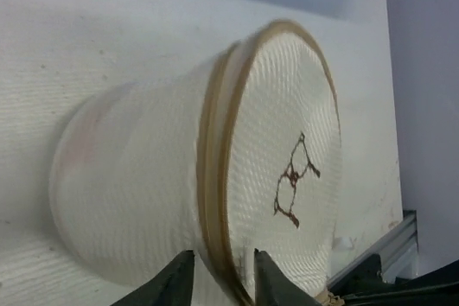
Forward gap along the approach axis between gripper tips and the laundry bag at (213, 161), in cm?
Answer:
It's 2.6 cm.
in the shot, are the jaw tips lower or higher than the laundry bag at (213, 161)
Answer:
The jaw tips are lower in the shot.
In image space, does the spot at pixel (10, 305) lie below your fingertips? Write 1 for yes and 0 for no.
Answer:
1.
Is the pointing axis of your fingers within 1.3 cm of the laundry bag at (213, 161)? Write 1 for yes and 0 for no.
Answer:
0
